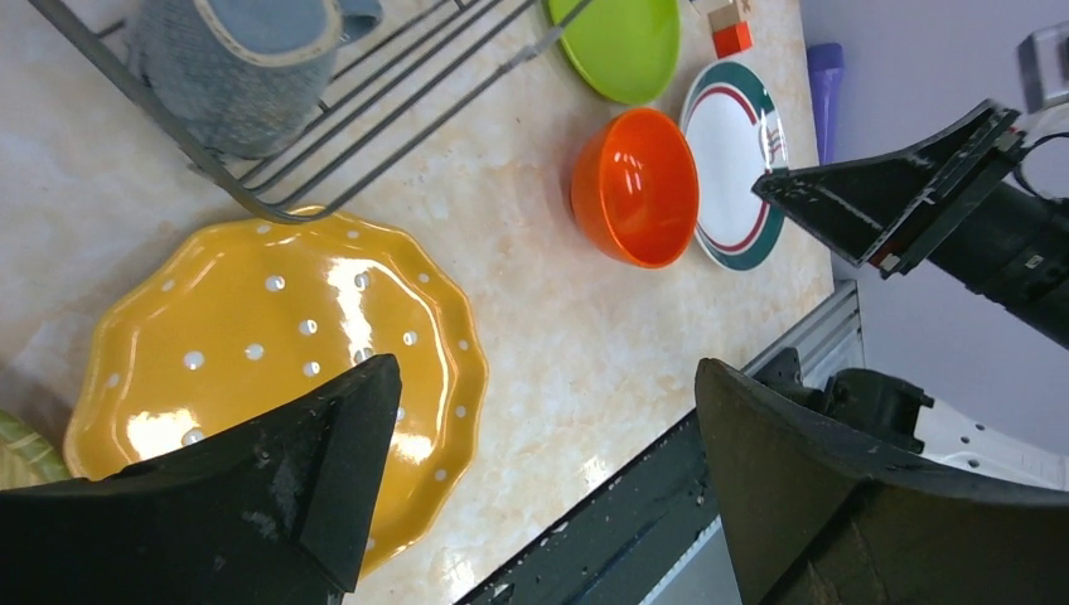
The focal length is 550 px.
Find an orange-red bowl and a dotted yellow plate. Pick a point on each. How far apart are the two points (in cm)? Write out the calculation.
Orange-red bowl: at (635, 175), depth: about 41.1 cm
Dotted yellow plate: at (276, 301), depth: about 26.7 cm
Gap in the image plane: about 22.2 cm
Depth gap = 41.1 - 26.7 = 14.4 cm
Straight-line distance = sqrt(gap in the image plane^2 + depth gap^2) = sqrt(22.2^2 + 14.4^2) = 26.5 cm
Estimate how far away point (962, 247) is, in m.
0.30
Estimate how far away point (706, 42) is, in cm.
52.1
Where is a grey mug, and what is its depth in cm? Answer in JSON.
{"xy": [232, 57], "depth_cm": 16.2}
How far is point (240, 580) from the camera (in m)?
0.07
